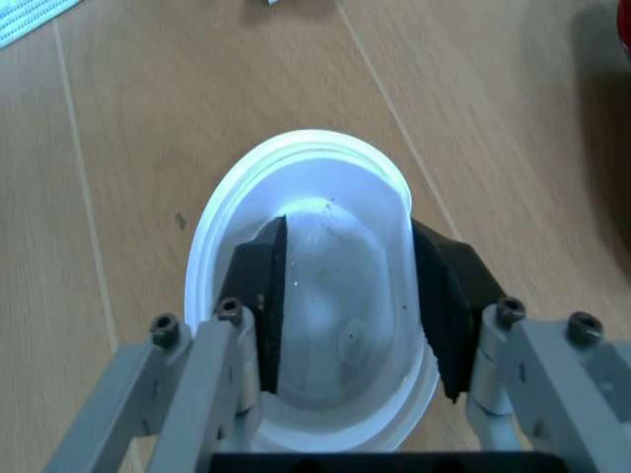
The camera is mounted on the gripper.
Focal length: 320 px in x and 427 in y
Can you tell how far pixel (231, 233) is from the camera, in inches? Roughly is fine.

roughly 6 in

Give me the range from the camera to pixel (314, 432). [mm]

roughly 135 mm

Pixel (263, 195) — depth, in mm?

roughly 153 mm

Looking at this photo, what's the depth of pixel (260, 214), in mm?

roughly 154 mm

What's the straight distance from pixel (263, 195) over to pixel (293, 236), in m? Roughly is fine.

roughly 0.02 m

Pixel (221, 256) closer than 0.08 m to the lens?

no

